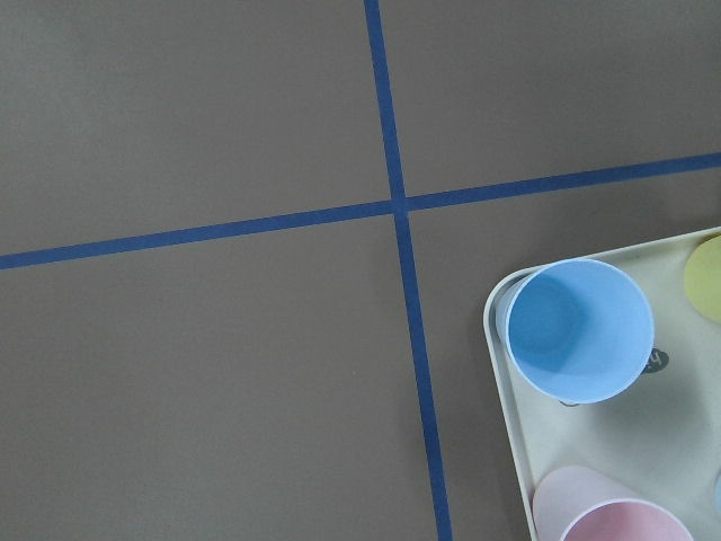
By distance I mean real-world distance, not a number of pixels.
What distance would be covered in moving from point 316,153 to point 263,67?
7.4 centimetres

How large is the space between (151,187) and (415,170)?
0.189 meters

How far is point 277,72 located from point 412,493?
310 mm

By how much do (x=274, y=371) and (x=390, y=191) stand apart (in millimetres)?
150

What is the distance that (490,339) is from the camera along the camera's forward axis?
0.349 m

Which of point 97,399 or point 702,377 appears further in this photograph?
point 97,399

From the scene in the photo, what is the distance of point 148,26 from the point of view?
14.92 inches

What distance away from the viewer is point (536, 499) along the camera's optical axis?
1.122ft

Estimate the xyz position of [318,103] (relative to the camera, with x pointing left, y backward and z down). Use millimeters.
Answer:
(30, -371, -121)

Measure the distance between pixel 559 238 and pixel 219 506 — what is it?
30.2 cm

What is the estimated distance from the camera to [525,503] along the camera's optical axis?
350 millimetres

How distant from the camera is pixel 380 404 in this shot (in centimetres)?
36.3

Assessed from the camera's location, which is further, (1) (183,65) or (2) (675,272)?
(1) (183,65)

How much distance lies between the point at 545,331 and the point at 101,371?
0.313 m

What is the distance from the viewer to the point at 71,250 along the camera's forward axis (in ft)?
1.242

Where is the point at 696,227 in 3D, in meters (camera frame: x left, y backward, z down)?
(-0.228, -0.355, -0.032)

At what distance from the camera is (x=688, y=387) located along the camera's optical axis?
0.351 meters

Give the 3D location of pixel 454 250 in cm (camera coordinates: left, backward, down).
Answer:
(-6.5, -36.3, -1.6)

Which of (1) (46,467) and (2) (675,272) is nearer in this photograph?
(2) (675,272)

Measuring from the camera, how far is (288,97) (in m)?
0.372

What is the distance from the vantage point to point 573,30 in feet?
1.188
